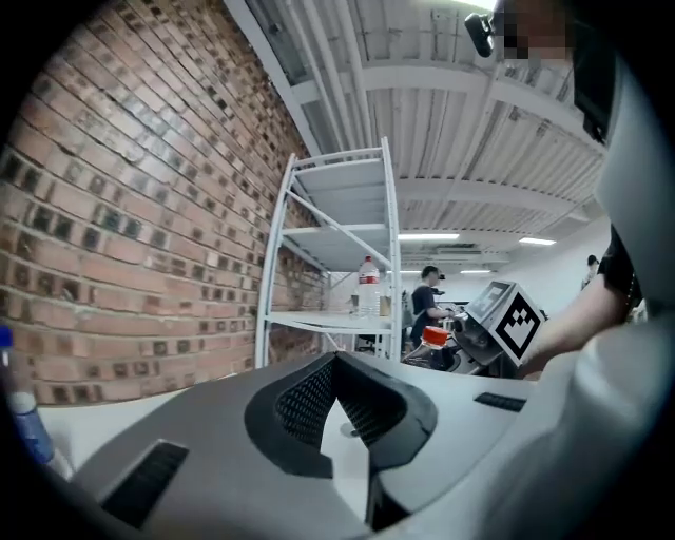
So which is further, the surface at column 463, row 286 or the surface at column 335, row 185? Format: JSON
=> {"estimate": "surface at column 463, row 286"}
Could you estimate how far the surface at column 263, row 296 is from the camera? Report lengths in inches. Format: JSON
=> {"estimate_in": 27.4}
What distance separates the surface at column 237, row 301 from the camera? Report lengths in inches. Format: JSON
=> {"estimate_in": 24.0}
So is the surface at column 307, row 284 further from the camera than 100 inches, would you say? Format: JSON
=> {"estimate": false}
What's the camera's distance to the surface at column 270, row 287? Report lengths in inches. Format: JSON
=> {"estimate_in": 28.9}
